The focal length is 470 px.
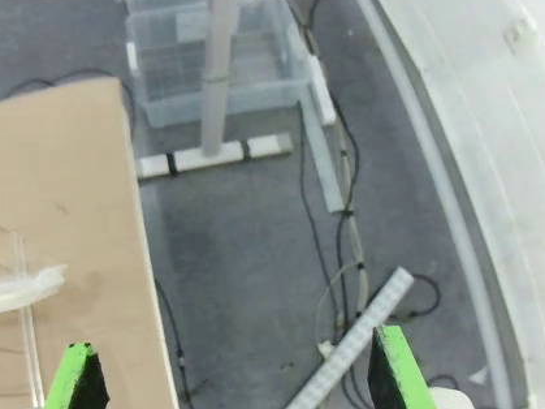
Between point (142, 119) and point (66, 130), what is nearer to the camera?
point (66, 130)

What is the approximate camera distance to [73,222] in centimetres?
45.1

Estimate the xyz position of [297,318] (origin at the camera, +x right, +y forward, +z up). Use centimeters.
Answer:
(7.4, 134.9, -33.0)

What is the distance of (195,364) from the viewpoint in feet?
4.109

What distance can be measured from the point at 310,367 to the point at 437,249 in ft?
1.915

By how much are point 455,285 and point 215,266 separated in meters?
0.784

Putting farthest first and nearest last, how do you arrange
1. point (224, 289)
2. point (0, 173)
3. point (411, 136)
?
point (411, 136), point (224, 289), point (0, 173)

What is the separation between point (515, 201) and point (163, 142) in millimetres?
1085

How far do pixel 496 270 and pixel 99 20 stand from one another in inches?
65.58

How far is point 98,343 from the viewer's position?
40.9cm

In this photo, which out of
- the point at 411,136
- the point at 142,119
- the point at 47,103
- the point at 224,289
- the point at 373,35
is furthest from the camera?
the point at 373,35

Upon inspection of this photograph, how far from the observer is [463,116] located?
4.458 ft

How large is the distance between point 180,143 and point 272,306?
595 mm

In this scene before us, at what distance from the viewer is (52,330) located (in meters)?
0.404

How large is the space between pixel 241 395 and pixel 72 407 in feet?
4.064

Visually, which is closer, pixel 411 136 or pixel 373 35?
pixel 411 136

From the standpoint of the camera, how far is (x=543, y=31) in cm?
94.2

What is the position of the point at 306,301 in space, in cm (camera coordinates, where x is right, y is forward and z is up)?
(10.1, 137.3, -28.5)

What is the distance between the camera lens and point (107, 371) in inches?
15.76

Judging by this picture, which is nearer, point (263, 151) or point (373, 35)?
point (263, 151)

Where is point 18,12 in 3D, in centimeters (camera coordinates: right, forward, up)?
(-100.9, 161.5, 79.8)

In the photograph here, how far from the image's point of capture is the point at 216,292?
133.9cm

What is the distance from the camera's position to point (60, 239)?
0.441 meters
